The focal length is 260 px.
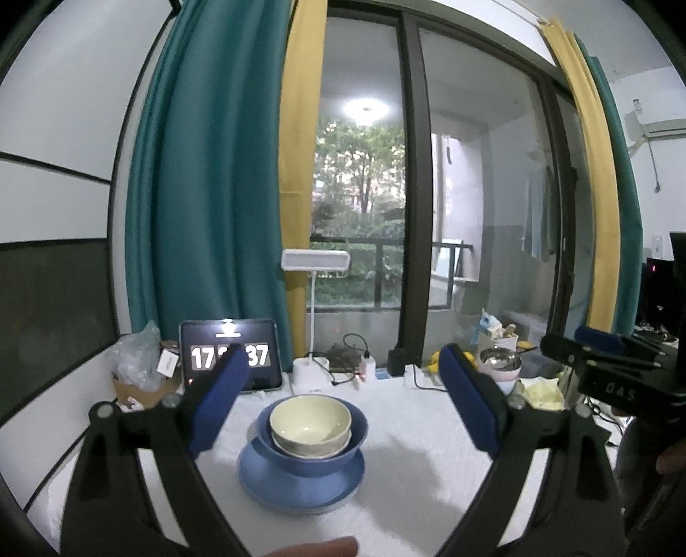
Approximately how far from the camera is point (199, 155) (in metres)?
0.521

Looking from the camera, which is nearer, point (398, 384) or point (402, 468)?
point (402, 468)

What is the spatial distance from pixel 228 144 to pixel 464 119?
80.8 centimetres

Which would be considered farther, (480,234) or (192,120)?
(480,234)

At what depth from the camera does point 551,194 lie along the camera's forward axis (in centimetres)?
91.2

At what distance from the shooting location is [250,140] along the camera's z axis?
52.5 cm

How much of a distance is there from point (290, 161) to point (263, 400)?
560 mm

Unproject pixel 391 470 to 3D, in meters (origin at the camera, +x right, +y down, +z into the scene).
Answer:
(0.085, 0.326, 0.349)

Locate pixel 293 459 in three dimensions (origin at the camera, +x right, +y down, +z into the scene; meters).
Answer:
(-0.061, 0.232, 0.271)

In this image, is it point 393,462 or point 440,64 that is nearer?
point 393,462

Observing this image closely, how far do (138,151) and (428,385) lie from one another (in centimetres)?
95.8

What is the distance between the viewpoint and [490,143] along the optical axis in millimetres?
804

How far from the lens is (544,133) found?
0.871m

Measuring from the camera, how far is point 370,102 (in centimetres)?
72.9

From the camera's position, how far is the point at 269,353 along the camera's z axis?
61.1 cm

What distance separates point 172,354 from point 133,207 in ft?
1.173

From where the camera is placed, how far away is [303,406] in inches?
15.13
